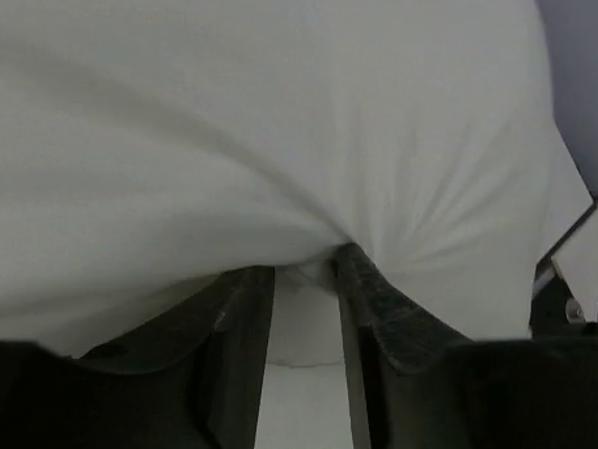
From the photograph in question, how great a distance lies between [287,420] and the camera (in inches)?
11.71

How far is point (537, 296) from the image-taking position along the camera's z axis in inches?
18.67

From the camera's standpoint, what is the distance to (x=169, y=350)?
0.256 feet

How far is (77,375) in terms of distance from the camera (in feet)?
0.149

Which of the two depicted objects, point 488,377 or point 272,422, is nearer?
point 488,377

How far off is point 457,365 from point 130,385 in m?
0.030

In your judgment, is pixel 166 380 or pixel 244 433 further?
pixel 244 433

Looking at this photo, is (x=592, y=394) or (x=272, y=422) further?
(x=272, y=422)

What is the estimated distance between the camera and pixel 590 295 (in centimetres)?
52.6

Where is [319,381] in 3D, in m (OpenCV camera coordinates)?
(0.013, 0.093, 0.313)

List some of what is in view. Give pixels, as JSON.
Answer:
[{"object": "pillow", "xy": [228, 73]}]

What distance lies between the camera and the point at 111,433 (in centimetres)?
5.3

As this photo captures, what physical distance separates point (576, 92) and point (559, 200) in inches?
6.09

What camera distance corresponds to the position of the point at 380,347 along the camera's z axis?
76 mm

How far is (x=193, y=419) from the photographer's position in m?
0.071

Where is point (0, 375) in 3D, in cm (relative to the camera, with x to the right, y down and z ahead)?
(-2.0, 1.0, 3.7)

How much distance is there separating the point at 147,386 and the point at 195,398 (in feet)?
0.066

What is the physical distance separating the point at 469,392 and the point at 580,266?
572 mm
